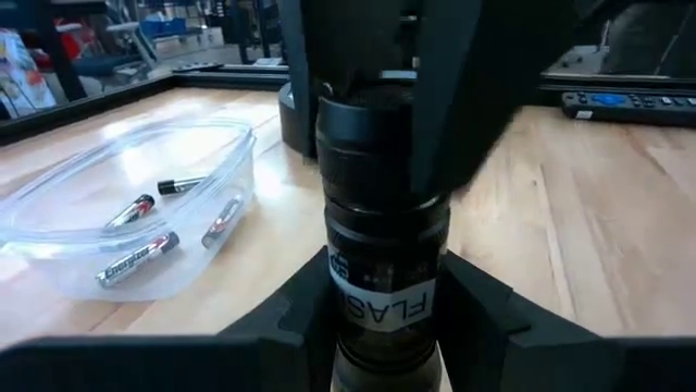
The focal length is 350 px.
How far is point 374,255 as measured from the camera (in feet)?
0.233

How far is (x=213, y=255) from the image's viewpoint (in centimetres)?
19.6

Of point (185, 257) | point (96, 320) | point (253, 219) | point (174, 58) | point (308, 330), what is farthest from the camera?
point (174, 58)

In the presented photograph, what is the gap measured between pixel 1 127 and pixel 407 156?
0.493 metres

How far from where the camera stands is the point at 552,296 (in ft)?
0.528

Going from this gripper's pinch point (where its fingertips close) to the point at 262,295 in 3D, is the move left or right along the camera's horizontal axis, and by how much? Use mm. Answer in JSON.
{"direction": "left", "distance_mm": 53}

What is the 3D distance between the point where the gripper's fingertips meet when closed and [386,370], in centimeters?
3.4

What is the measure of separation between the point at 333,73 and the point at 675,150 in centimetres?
34.1

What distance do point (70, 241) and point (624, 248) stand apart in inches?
10.47

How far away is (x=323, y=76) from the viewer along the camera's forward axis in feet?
0.224

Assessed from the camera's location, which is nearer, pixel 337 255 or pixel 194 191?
pixel 337 255

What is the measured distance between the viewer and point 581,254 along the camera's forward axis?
0.604 ft

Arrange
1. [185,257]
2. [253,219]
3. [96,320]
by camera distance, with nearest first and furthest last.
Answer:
1. [96,320]
2. [185,257]
3. [253,219]

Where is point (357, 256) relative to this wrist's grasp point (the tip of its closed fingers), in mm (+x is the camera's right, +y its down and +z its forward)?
(-9, -7, -37)

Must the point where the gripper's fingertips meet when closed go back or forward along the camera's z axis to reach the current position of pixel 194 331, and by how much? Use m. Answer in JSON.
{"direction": "forward", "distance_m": 0.045}

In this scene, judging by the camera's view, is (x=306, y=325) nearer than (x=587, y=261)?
Yes

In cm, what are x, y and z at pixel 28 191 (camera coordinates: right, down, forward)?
(-25.2, -0.7, 27.2)

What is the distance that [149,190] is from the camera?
26.5 centimetres

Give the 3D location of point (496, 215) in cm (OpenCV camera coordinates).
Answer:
(9.0, 0.9, 21.8)

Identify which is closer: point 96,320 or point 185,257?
point 96,320

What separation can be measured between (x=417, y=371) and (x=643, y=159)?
11.49 inches

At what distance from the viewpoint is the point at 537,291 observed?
16.4cm

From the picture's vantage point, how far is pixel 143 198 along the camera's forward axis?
234 mm

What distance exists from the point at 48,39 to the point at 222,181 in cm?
180.1

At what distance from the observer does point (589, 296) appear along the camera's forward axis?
160 mm

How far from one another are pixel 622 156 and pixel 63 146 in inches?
20.40

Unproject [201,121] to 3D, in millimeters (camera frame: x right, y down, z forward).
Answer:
(-167, -88, 393)
